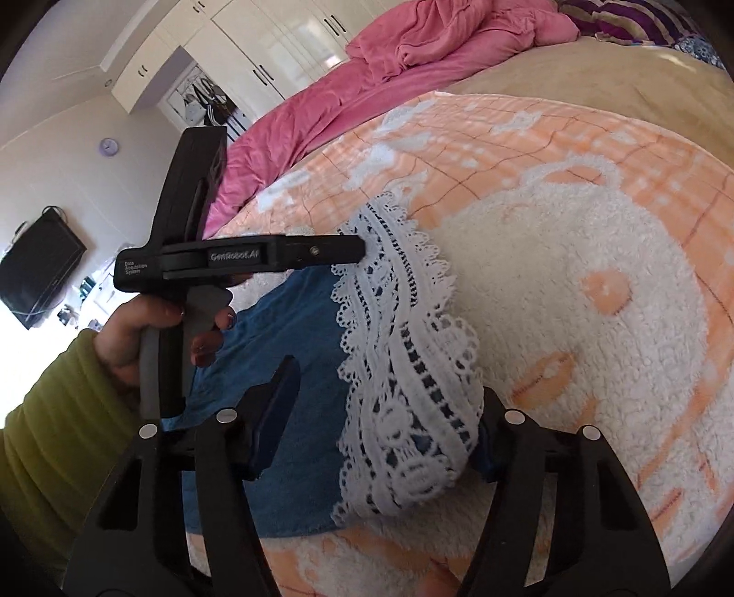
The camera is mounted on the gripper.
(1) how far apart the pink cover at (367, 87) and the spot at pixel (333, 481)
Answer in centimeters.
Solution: 80.6 cm
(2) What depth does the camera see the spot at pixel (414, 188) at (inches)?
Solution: 9.7 in
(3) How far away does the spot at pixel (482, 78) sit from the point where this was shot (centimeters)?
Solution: 43.3 cm
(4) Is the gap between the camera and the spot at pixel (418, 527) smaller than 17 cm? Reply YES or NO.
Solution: YES
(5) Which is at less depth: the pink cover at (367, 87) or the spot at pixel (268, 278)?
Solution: the spot at pixel (268, 278)
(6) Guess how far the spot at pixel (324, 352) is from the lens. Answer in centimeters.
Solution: 16.0 cm
